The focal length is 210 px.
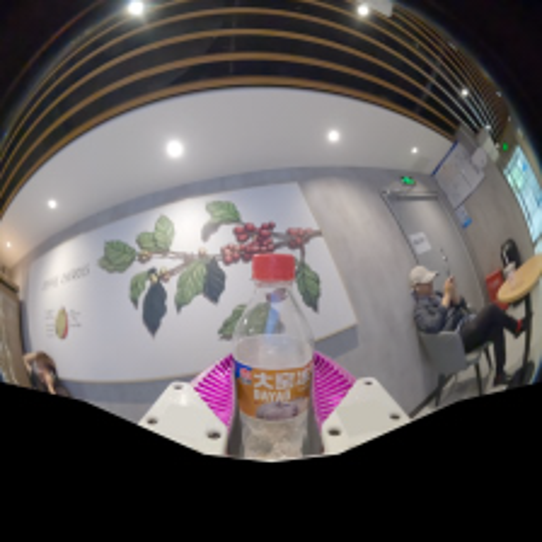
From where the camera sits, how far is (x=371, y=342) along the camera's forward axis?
129.8cm

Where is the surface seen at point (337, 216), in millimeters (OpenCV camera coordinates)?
(554, -446, 1671)

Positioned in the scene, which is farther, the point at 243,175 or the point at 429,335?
the point at 243,175

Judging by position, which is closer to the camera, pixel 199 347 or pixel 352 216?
pixel 199 347

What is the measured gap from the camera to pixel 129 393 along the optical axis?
3.138ft

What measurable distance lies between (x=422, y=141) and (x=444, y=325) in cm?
221.1

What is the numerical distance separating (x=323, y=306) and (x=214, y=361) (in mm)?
756

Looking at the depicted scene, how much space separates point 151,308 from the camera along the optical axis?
1166 millimetres

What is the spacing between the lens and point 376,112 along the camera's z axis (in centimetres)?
132.1

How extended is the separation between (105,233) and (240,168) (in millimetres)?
1290

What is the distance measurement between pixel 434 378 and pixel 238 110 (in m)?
2.65

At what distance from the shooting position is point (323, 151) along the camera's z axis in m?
1.73

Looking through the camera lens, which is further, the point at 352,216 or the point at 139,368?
the point at 352,216

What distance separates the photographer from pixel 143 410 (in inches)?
36.77

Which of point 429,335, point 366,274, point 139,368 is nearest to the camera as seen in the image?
point 139,368

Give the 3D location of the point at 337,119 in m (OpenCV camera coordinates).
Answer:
(0.561, -1.270, 1.386)

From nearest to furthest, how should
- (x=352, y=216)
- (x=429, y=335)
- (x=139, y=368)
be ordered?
(x=139, y=368) → (x=429, y=335) → (x=352, y=216)

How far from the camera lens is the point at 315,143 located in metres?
1.62

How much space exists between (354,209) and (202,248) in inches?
52.30

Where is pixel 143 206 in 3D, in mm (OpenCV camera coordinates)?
(-1038, -516, 1448)

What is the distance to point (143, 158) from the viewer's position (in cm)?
118.5

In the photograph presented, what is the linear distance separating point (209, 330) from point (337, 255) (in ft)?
3.39

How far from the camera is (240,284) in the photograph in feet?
4.29
